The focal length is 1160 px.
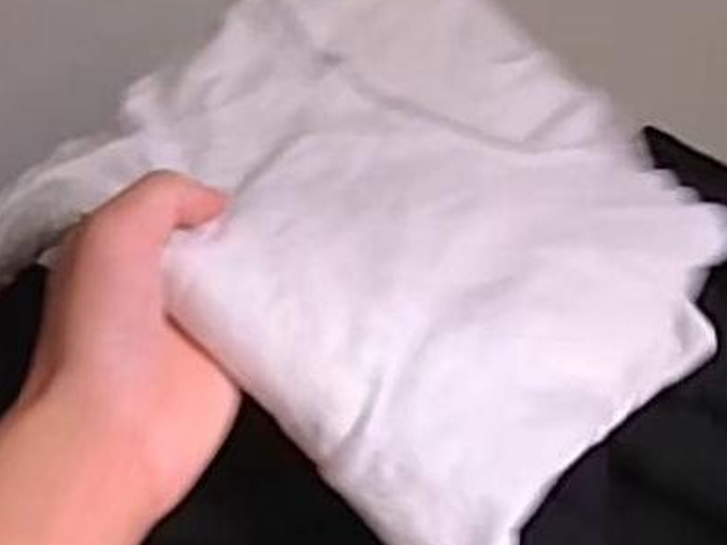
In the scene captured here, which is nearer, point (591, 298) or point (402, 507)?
point (402, 507)

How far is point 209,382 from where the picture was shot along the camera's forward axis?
15.30 inches

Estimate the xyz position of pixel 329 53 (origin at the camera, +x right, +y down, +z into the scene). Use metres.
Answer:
(-0.015, -0.098, 0.513)

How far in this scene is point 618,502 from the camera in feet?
1.61

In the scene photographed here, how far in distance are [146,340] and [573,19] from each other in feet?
1.55

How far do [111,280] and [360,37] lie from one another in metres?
0.20

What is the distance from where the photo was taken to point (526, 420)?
16.47 inches

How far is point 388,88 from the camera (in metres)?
0.52

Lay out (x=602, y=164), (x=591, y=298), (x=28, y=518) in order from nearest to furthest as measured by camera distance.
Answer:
(x=28, y=518)
(x=591, y=298)
(x=602, y=164)

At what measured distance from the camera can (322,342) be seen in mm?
397

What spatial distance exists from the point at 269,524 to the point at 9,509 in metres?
0.15

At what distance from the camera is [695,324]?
50.8 centimetres

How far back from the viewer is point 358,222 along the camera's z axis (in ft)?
1.45

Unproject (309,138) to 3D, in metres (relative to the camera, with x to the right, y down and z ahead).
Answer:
(-0.023, -0.057, 0.494)

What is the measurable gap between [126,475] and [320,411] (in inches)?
2.80

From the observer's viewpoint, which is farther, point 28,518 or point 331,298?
point 331,298

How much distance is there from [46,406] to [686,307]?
11.17 inches

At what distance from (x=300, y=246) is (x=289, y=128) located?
0.09 metres

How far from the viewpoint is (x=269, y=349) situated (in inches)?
15.42

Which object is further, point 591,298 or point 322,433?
point 591,298

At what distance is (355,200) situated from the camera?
1.497 feet

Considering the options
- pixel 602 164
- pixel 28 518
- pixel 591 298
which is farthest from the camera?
pixel 602 164

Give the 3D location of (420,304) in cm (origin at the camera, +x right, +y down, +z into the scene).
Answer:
(2.0, 1.1, 41.9)
